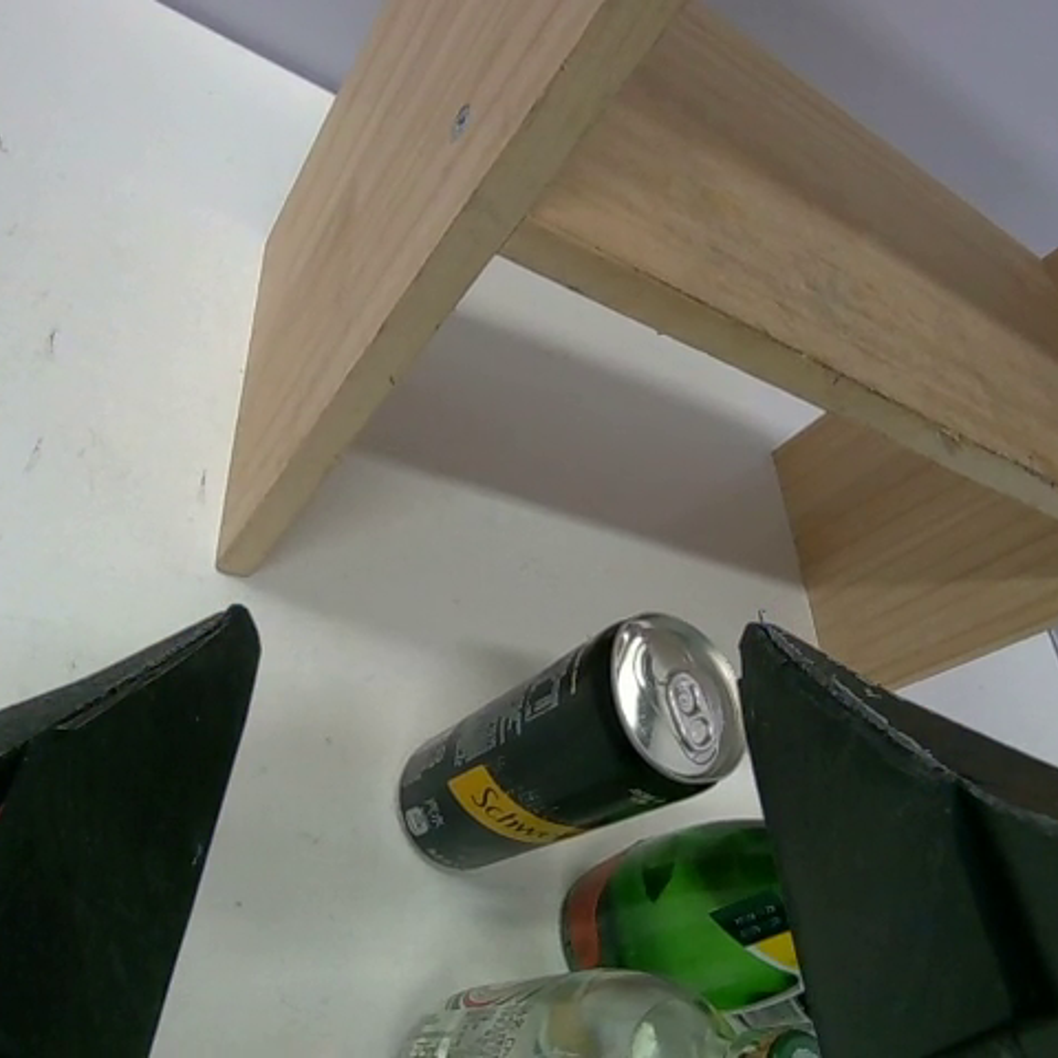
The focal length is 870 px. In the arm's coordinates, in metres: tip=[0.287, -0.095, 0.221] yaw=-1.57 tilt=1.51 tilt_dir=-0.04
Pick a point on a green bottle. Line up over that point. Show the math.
Green bottle: at (708, 904)
Where the gripper would land: (171, 881)
Gap right in the image ≈ 0.166 m
Gap up in the image ≈ -0.001 m
Image right, in the arm's axes = (cos(yaw), sin(yaw)) = (cos(-1.57), sin(-1.57)) = (0.001, -1.000)
Image up, in the arm's axes = (-sin(yaw), cos(yaw)) = (1.000, 0.001)
Move = gap right × image right + gap up × image up = 0.166 × (0.001, -1.000) + (-0.001) × (1.000, 0.001) = (-0.001, -0.166) m
Target = tip + move = (0.287, -0.095) + (-0.001, -0.166) = (0.286, -0.261) m
Length of the move = √((-0.001)² + (-0.166)²) = 0.166 m
Lined up before moving (within 0.02 m)? 0.166 ≥ 0.02, so no
